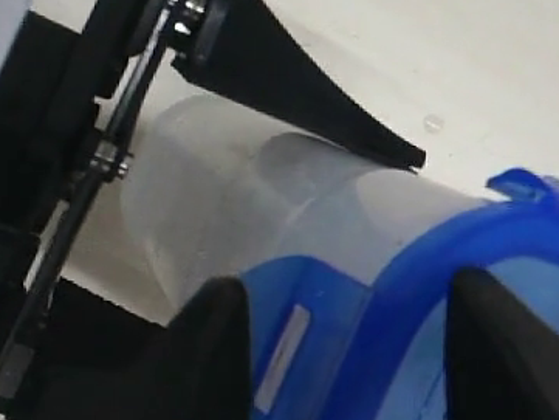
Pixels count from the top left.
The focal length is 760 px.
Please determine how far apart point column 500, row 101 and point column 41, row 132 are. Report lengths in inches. 7.2 in.
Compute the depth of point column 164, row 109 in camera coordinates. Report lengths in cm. 28.2 cm.
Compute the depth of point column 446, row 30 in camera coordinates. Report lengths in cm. 27.7 cm.
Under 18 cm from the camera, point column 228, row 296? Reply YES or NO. YES.
